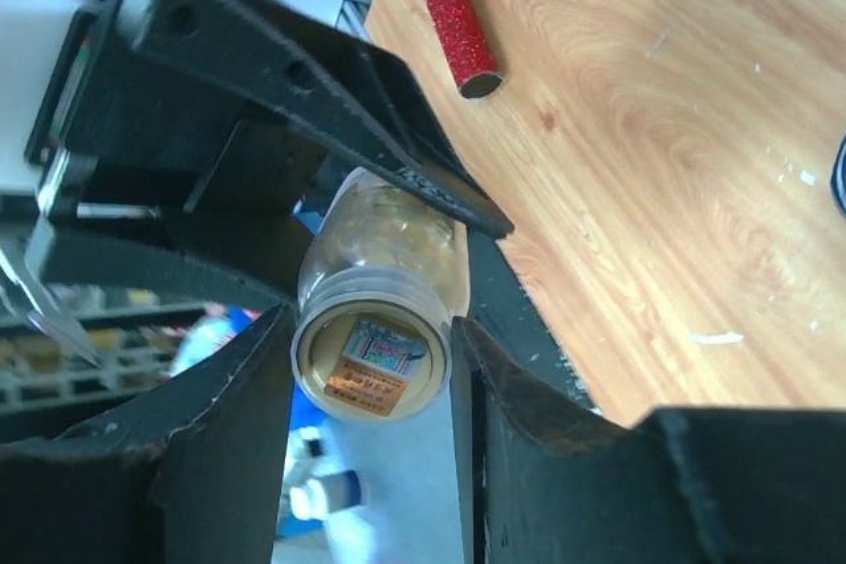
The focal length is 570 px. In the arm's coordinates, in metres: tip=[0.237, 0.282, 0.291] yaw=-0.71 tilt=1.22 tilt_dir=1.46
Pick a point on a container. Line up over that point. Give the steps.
Container: pixel (383, 291)
Where the gripper would land: (830, 287)
Error right in the image ≈ 0.015 m, ignoring height (the point only appears left of the landing spot because of the viewpoint)
Error up in the image ≈ 0.009 m
Image right, in the arm's axes = (cos(yaw), sin(yaw)) = (cos(-0.71), sin(-0.71)) = (0.758, -0.652)
Image up, in the arm's axes = (-sin(yaw), cos(yaw)) = (0.652, 0.758)
Move = error right × image right + error up × image up = 0.015 × (0.758, -0.652) + 0.009 × (0.652, 0.758) = (0.017, -0.003) m
Goal = tip + move = (0.237, 0.282) + (0.017, -0.003) = (0.254, 0.279) m
Distance to move = √(0.017² + (-0.003)²) = 0.017 m
Lined up before moving (within 0.02 m)? 0.017 < 0.02, so yes
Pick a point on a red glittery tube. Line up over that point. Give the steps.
Red glittery tube: pixel (478, 77)
Where the gripper would land: (830, 287)
Error right in the image ≈ -0.251 m
Error up in the image ≈ 0.176 m
Image right, in the arm's axes = (cos(yaw), sin(yaw)) = (cos(-0.71), sin(-0.71)) = (0.758, -0.652)
Image up, in the arm's axes = (-sin(yaw), cos(yaw)) = (0.652, 0.758)
Move = error right × image right + error up × image up = -0.251 × (0.758, -0.652) + 0.176 × (0.652, 0.758) = (-0.076, 0.297) m
Goal = tip + move = (0.237, 0.282) + (-0.076, 0.297) = (0.161, 0.579) m
Distance to move = √((-0.076)² + 0.297²) = 0.307 m
Lined up before moving (within 0.02 m)? 0.307 ≥ 0.02, so no
